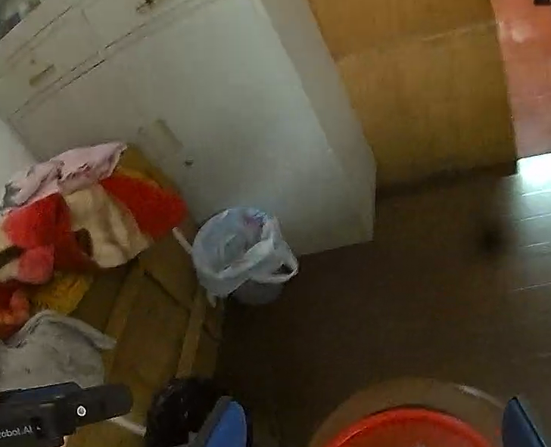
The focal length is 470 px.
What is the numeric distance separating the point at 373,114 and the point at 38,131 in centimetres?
107.0

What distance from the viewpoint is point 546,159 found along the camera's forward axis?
1.407m

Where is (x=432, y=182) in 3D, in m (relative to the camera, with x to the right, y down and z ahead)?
(0.534, -0.148, 1.540)

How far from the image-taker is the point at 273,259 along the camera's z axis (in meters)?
1.286

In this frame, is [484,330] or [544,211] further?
[544,211]

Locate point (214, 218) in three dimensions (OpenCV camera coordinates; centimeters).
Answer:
(-18.1, -1.5, 137.4)

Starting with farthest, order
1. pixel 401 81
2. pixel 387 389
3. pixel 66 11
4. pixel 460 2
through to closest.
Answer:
pixel 401 81
pixel 460 2
pixel 66 11
pixel 387 389

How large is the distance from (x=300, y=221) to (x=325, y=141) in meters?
0.304

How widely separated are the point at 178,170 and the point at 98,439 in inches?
29.37

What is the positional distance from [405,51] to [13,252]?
3.939 ft

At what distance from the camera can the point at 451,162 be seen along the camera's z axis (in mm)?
1595

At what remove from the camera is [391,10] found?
4.151 ft

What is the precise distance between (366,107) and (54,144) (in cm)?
99.8

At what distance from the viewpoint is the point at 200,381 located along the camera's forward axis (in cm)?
102.6

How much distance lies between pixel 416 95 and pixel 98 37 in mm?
985

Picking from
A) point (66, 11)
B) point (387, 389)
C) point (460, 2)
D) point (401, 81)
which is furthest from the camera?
point (401, 81)

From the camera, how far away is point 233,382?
1290 millimetres

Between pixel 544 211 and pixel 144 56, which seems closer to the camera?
pixel 144 56

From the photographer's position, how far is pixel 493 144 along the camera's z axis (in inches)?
59.56

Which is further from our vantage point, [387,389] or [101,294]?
[101,294]

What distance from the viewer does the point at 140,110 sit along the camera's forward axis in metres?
1.177

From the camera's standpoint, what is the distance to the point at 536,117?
5.805ft

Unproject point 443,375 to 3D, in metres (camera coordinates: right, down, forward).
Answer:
(0.398, 0.364, 1.022)
